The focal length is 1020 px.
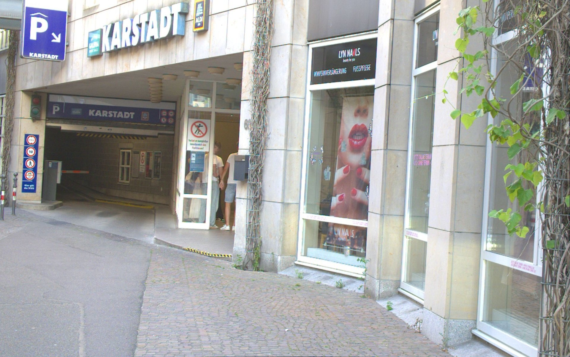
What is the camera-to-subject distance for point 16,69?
2856 cm

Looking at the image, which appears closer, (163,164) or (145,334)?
(145,334)

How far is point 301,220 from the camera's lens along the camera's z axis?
1450 cm

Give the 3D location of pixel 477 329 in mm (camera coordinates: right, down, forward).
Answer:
(1670, 1312, 8729)

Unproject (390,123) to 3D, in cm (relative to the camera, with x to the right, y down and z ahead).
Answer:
(125, -59, 1181)

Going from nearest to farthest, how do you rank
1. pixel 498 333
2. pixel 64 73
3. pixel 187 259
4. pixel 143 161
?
pixel 498 333, pixel 187 259, pixel 64 73, pixel 143 161

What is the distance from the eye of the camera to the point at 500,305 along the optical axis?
28.6ft

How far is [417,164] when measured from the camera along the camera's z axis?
1150 centimetres

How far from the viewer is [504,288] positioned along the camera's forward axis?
8754 mm

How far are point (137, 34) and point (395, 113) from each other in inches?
371

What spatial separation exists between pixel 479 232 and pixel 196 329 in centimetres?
272

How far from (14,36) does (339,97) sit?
17514 mm

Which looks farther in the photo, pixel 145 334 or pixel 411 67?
pixel 411 67

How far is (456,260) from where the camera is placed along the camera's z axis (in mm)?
8716

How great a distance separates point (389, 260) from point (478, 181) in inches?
124

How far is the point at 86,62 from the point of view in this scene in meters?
23.5

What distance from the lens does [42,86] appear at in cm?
2691

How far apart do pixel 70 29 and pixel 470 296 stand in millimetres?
17160

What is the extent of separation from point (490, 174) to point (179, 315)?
3460mm

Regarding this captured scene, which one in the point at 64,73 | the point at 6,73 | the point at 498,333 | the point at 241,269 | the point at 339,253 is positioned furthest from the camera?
the point at 6,73

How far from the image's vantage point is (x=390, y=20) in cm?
1208

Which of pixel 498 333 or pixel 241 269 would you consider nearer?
pixel 498 333

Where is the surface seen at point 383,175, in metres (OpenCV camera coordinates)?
(1.19, 0.00, 12.07)
